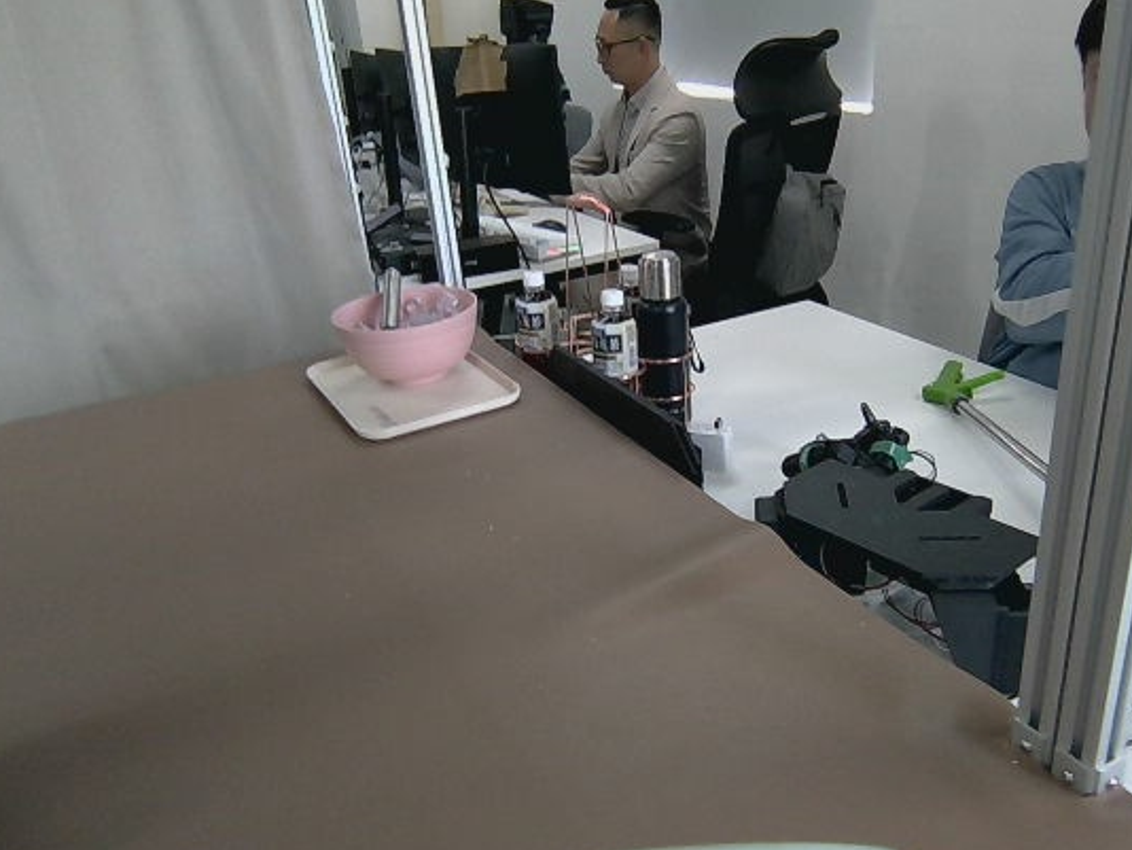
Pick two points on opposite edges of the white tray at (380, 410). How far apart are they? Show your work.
Actual size ~ 26.5 cm
Edges: (328, 399), (519, 393)
Apparent size = sqrt((519 - 328)**2 + (399 - 393)**2) = 191 px
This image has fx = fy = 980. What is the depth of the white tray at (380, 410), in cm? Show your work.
Distance = focal length * actual size / apparent size = 980 * 26.5 / 191 = 136.0 cm
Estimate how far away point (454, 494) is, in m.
1.066
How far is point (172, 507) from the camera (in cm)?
108.5
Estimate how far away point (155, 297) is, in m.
1.942
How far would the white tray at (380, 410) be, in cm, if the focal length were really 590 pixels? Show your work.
Distance = focal length * actual size / apparent size = 590 * 26.5 / 191 = 81.9 cm
